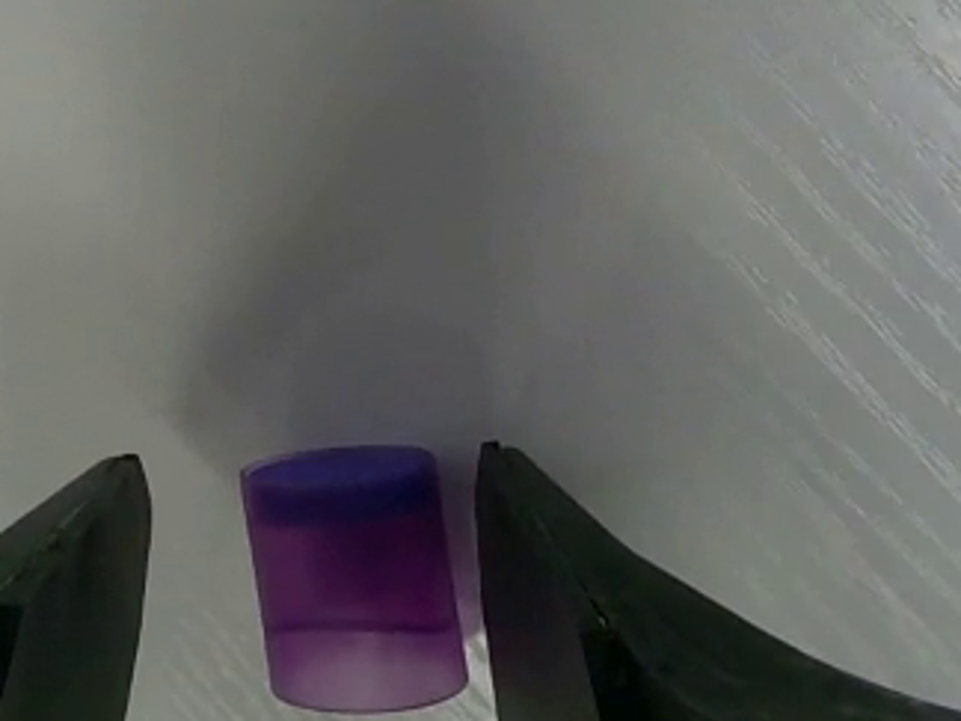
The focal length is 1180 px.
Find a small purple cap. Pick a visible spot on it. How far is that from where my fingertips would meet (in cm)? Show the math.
Where the fingertips would meet: pixel (311, 475), depth ≈ 14.9 cm
Small purple cap: pixel (354, 580), depth ≈ 14.1 cm
Forward = object depth - fingertip depth = 14.1 - 14.9 = -0.8 cm
Right of the fingertips ≈ 0.5 cm
Down from the fingertips ≈ 1.2 cm
Distance = √(forward² + right² + down²) = √((-0.8)² + 0.5² + 1.2²) = 1.5 cm
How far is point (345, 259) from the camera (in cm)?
14.6
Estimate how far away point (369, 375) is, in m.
0.150
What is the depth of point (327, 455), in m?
0.152
